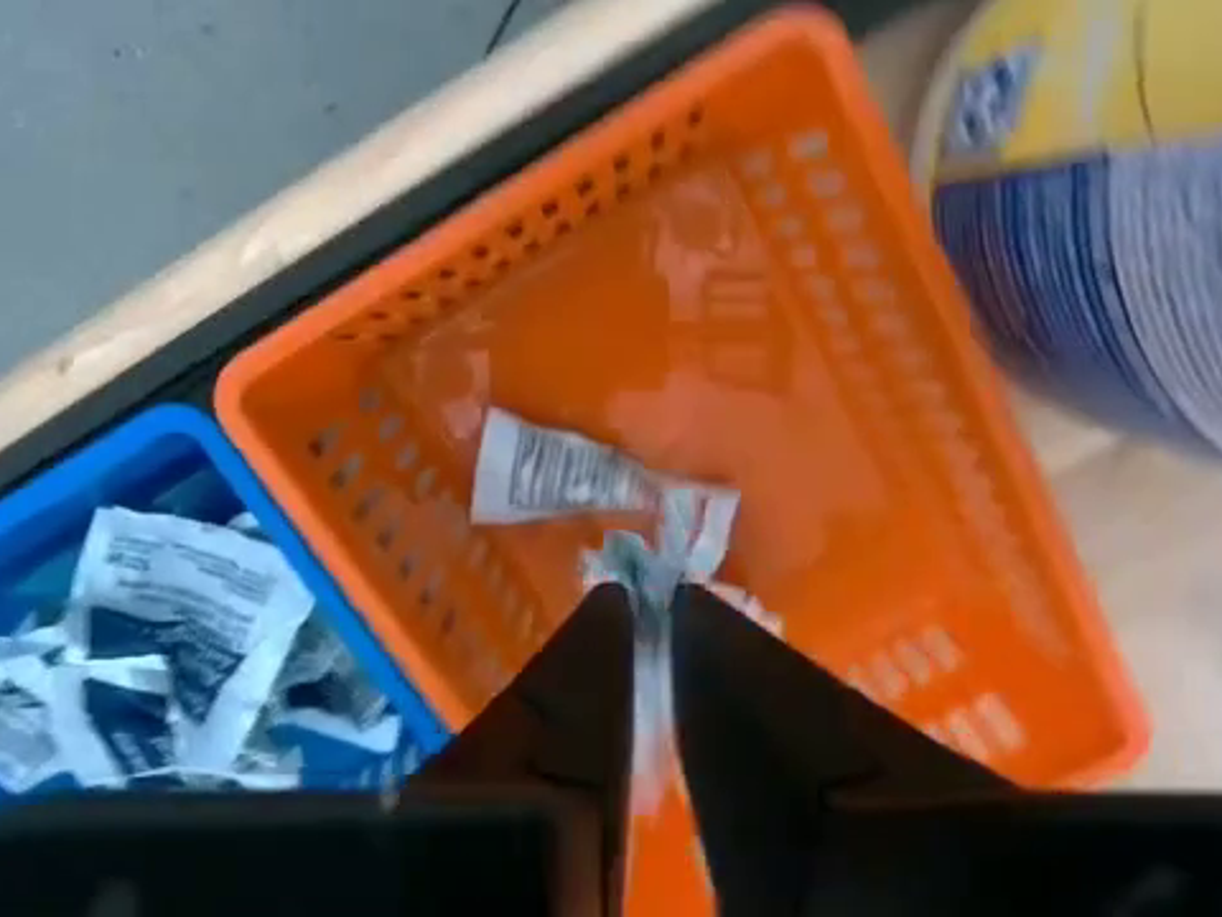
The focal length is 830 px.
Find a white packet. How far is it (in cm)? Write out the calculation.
Location: (174, 571)
Edge pixels: (72, 583), (274, 679)
Size in pixels = sqrt((274 - 72)^2 + (679 - 583)^2) = 224 px
Physical size ≈ 4.4 cm
Distance from the camera = focal length * physical size / size in pixels = 830 * 4.4 / 224 = 16.3 cm
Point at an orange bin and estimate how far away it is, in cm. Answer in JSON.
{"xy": [683, 294], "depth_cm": 17.7}
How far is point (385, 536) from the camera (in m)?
0.153
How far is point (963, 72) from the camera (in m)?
0.153
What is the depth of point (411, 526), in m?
0.164
